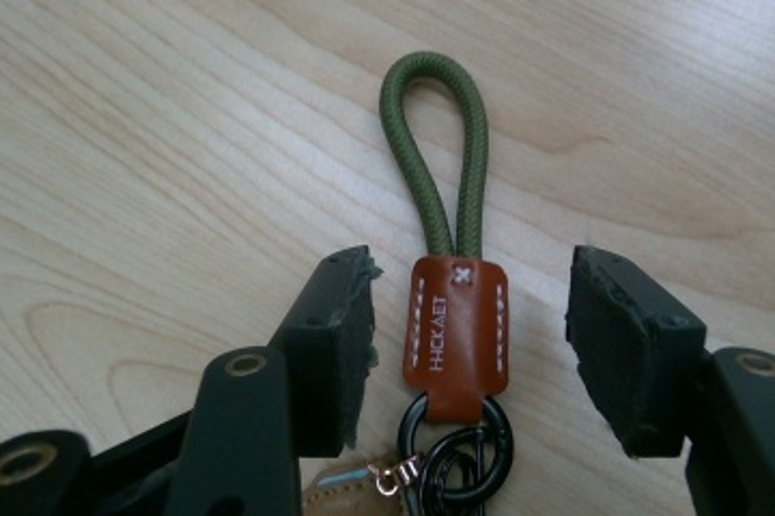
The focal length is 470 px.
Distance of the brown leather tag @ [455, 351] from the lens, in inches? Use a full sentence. The brown leather tag @ [455, 351] has a depth from the camera of 4.4 inches.
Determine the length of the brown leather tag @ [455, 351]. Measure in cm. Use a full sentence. The estimated length of the brown leather tag @ [455, 351] is 4.0 centimeters.
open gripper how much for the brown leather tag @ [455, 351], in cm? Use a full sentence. To fit around the brown leather tag @ [455, 351], the fingers should spread 2.5 centimeters.
